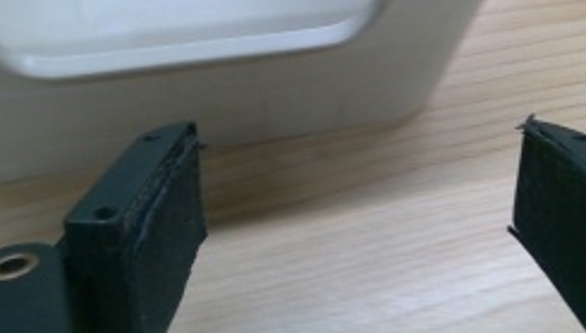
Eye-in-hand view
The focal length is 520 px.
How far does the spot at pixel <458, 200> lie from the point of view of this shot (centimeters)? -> It's roughly 16.5 centimeters from the lens.
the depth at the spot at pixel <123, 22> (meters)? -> Approximately 0.194 meters.
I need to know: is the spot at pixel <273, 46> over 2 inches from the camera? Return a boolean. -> true
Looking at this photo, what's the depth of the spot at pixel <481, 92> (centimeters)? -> Approximately 19.2 centimeters.
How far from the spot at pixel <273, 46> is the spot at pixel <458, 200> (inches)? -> Looks like 3.1 inches.
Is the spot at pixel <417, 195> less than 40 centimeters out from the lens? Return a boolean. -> true
